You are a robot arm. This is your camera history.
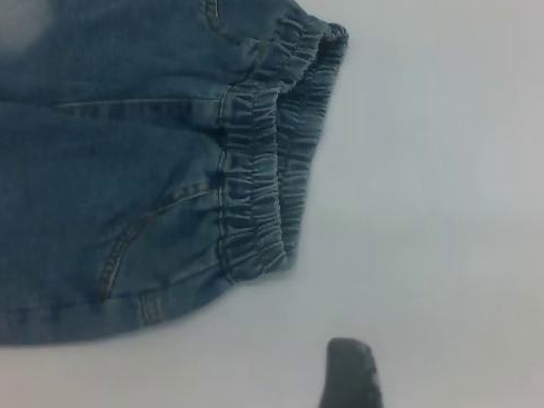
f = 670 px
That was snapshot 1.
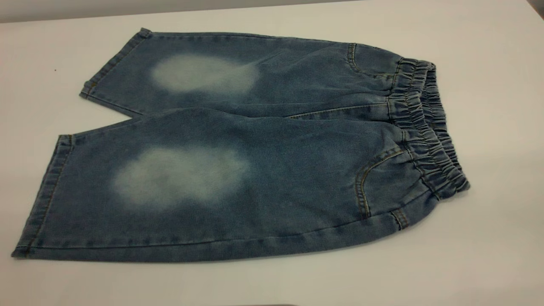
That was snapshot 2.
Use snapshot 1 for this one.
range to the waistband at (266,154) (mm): 518
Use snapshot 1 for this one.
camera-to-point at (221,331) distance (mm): 460
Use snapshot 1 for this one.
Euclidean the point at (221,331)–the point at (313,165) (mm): 149
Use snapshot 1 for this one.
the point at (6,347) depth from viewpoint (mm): 460
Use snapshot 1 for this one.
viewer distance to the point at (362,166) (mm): 520
